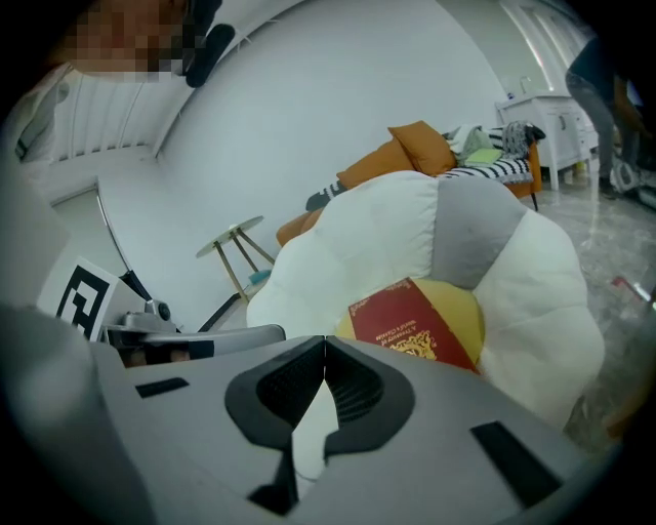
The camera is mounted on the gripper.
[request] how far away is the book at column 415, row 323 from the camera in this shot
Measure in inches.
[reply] 10.0 inches.
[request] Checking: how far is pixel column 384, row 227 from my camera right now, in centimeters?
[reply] 46.6 centimeters.
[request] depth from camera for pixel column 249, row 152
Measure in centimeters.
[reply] 131.6 centimeters.
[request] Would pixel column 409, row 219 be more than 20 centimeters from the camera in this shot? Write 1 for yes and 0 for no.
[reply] 1
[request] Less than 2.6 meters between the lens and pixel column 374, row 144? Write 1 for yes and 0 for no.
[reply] 1
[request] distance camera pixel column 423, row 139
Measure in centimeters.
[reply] 82.8 centimeters.
